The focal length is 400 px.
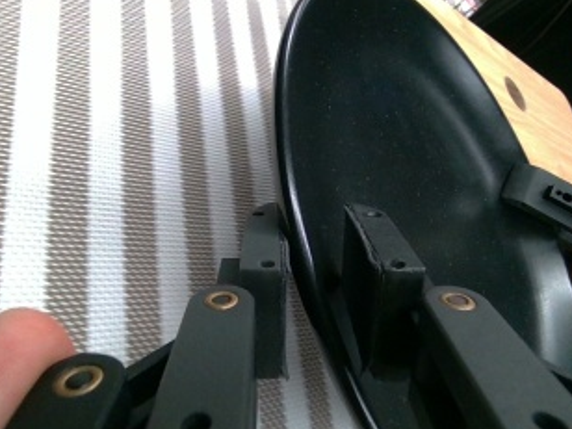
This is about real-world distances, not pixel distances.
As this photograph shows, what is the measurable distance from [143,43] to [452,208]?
0.529 feet

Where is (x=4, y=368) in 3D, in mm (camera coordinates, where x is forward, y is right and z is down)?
(53, -38, 21)

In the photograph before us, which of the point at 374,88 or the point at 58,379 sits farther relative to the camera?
the point at 374,88

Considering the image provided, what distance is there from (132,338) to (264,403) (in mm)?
54

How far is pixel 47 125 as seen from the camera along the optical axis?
0.130 metres

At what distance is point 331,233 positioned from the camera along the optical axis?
13.1 cm

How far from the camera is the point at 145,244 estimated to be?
13.8cm

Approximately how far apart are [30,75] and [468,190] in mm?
204

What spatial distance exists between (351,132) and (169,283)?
98mm

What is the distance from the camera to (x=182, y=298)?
14.0 cm

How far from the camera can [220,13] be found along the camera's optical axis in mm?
203

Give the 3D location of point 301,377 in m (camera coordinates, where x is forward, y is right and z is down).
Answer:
(0.159, 0.006, 0.065)

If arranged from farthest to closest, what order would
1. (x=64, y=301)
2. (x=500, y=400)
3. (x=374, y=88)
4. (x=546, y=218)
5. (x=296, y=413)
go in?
(x=546, y=218) → (x=374, y=88) → (x=296, y=413) → (x=64, y=301) → (x=500, y=400)

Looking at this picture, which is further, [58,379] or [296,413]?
[296,413]

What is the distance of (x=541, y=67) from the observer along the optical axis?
139.1cm

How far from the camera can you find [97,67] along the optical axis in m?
0.149

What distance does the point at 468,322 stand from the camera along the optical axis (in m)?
0.065

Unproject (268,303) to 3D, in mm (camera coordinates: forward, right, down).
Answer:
(78, -3, 17)

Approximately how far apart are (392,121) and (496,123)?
0.075 meters

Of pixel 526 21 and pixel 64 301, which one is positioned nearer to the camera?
pixel 64 301

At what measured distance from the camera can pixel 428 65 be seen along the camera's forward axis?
0.218 meters

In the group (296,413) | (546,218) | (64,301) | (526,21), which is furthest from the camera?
(526,21)

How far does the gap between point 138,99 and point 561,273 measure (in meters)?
0.222
